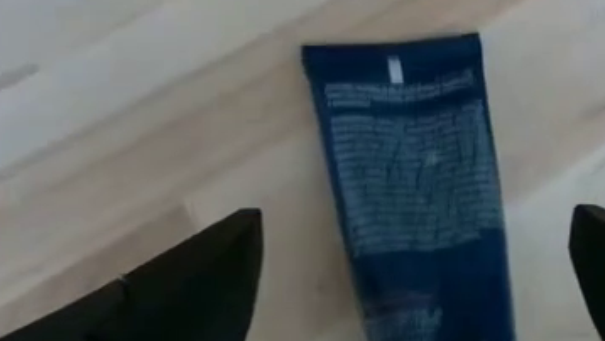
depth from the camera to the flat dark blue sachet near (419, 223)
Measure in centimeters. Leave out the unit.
11.8
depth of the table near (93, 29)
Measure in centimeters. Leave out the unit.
13.7
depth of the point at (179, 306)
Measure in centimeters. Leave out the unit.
7.4
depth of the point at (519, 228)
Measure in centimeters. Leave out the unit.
13.3
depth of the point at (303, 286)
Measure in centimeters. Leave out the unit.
13.1
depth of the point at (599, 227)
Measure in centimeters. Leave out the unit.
9.1
